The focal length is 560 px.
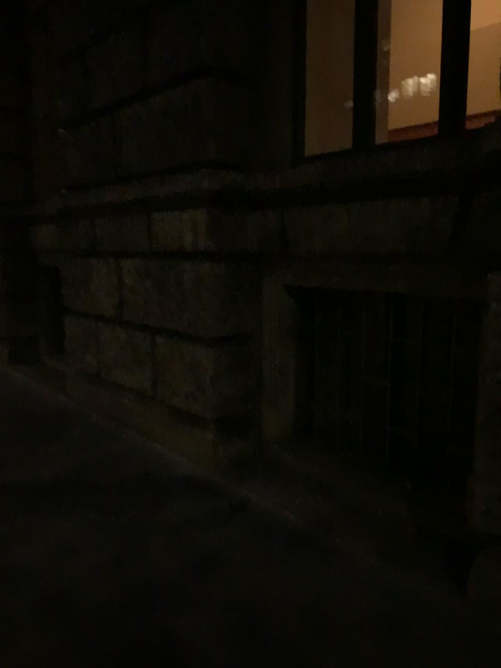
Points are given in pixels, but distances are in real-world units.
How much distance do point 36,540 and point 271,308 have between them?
1823mm

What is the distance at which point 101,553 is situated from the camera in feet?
8.47

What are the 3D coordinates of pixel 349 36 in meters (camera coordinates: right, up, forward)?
(0.73, 2.12, 4.07)

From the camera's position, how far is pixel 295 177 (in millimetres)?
2975

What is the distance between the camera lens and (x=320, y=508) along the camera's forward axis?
287 cm

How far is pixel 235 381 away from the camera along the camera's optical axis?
3.47 metres

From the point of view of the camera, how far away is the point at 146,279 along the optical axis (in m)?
3.83

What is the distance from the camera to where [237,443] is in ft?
11.5

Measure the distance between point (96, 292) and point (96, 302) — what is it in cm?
9

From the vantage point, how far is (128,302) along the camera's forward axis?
407 centimetres

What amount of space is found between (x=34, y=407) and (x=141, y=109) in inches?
106

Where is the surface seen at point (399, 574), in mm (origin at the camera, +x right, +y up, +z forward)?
(625, -1032, 2326)

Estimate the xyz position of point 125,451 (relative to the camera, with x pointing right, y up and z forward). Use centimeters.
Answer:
(-85, -86, 383)

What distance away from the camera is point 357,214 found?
9.11 ft

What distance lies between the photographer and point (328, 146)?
4043 mm
